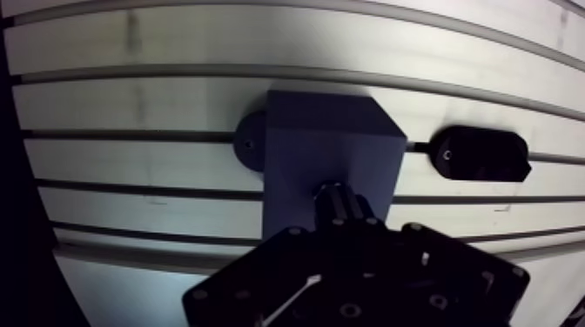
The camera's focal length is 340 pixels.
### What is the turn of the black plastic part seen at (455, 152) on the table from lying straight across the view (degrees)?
10

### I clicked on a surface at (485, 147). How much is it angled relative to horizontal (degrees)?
64

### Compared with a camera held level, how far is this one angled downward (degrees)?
61

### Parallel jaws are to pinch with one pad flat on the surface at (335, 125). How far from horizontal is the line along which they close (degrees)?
1

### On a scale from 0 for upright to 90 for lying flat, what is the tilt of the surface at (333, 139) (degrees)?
82

